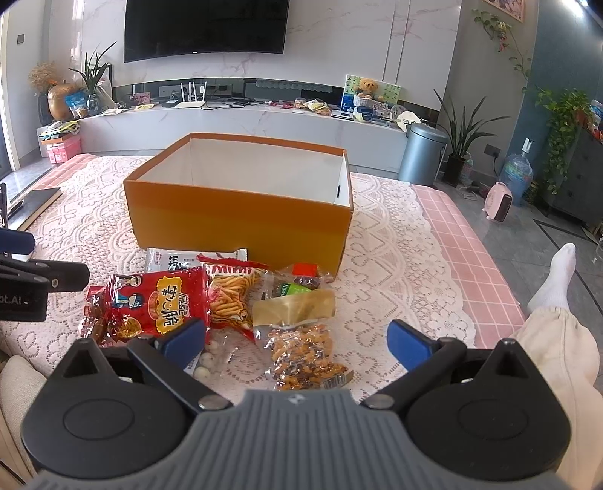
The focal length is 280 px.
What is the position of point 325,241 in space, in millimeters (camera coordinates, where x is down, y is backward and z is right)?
(-16, -331, 34)

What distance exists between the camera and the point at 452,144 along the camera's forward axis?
1745mm

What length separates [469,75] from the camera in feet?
4.934

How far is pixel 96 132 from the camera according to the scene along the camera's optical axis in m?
1.620

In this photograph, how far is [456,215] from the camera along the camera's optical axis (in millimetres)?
591

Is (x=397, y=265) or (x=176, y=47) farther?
(x=176, y=47)

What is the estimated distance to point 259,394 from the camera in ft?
0.191

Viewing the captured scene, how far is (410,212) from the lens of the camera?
0.559 metres

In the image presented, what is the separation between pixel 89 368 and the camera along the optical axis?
0.069 metres

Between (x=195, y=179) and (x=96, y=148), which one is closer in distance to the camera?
(x=195, y=179)

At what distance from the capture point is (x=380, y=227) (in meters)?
0.501

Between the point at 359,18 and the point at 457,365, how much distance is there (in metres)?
2.074

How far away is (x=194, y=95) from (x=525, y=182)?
8.763 ft

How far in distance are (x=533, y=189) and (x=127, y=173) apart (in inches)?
116.67

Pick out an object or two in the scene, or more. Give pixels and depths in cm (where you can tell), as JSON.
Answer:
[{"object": "stick-snack bag", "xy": [230, 298], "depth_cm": 27.8}, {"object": "red packet", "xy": [158, 305], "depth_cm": 25.7}, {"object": "clear nut bag", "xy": [302, 351]}]

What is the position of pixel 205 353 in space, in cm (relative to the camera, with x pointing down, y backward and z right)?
(9.9, -26.0, -9.1)

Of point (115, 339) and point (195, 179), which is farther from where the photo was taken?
point (195, 179)

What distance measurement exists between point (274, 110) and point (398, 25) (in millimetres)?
1083
